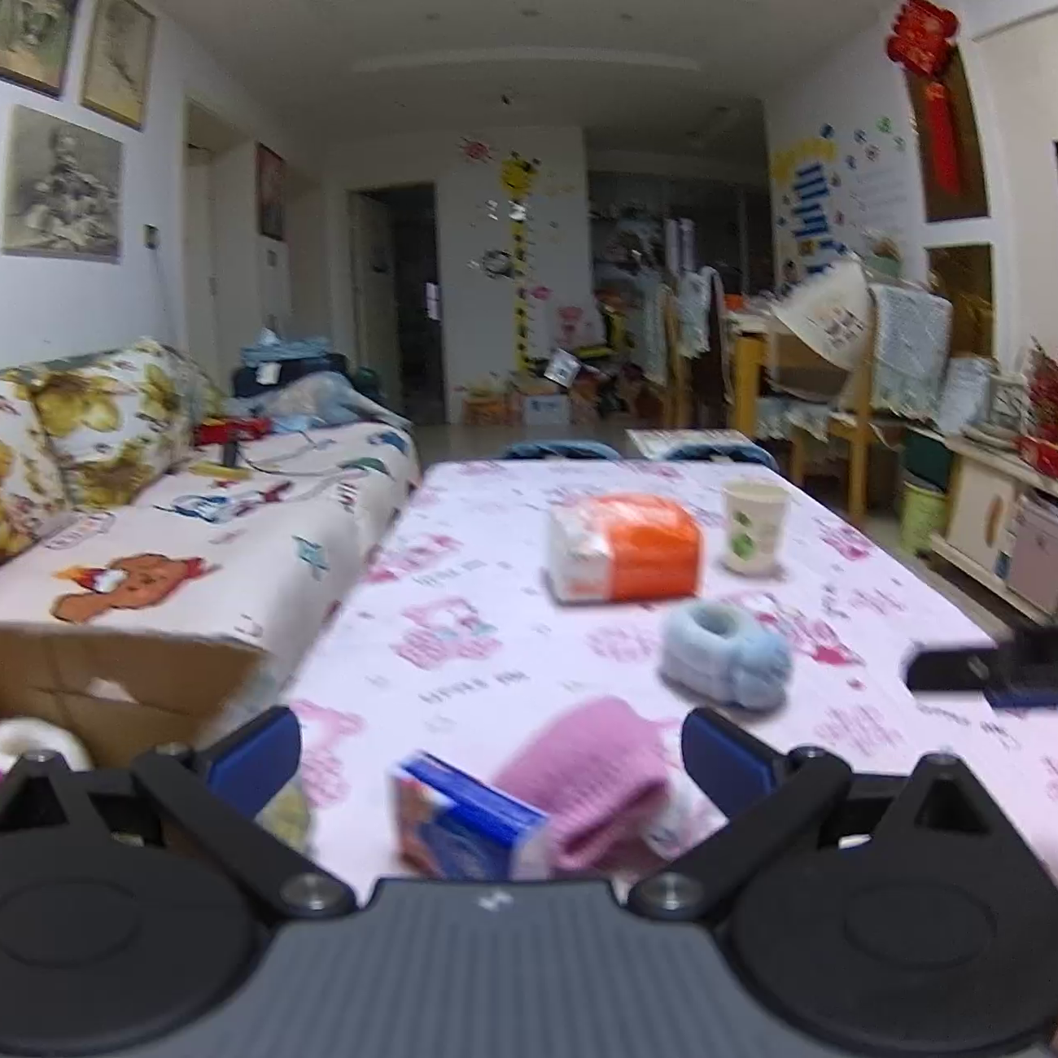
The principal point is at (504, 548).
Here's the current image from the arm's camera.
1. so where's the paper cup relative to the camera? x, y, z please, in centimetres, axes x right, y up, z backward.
(22.7, 4.1, -49.7)
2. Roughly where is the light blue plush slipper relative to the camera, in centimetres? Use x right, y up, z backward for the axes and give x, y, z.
(13.7, -4.8, -33.4)
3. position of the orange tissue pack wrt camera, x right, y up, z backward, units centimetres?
(10.0, 1.7, -46.0)
